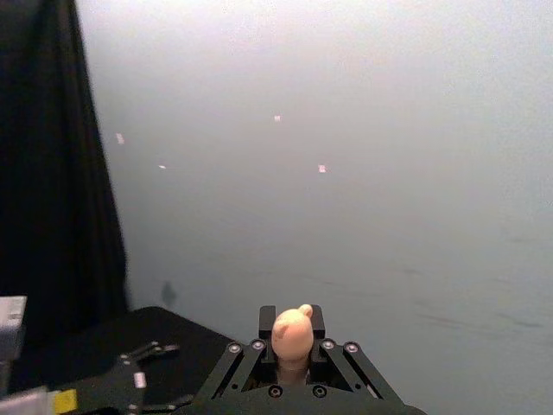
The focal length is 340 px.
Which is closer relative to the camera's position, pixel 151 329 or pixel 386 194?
pixel 386 194

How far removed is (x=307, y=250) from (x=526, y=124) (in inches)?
13.27

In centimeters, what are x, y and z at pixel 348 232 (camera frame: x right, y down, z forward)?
(11.1, 3.6, 50.7)

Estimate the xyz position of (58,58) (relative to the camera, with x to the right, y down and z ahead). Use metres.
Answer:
(-0.581, -0.402, 0.907)

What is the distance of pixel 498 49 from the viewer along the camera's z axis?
353mm

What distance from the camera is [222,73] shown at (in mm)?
617

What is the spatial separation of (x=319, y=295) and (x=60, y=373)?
522 millimetres

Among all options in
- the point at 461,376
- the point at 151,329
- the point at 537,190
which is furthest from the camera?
the point at 151,329

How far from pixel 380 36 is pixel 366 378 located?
1.405ft

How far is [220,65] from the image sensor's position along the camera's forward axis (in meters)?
0.617

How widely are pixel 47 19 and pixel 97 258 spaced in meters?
0.648

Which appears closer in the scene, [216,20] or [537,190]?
[537,190]

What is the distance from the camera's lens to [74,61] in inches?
36.05

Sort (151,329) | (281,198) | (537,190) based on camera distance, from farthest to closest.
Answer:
(151,329), (281,198), (537,190)

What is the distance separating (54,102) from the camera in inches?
35.56

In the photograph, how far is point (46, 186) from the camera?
0.895 meters

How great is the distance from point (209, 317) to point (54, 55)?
0.801 meters

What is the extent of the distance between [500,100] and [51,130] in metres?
1.000

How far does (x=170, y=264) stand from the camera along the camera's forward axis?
0.843 meters

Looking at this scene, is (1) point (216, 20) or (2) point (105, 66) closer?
(1) point (216, 20)

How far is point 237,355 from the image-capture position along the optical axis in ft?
0.416

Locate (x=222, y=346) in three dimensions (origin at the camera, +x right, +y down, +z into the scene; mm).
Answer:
(-107, 288, 704)

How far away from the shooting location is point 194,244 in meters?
0.763
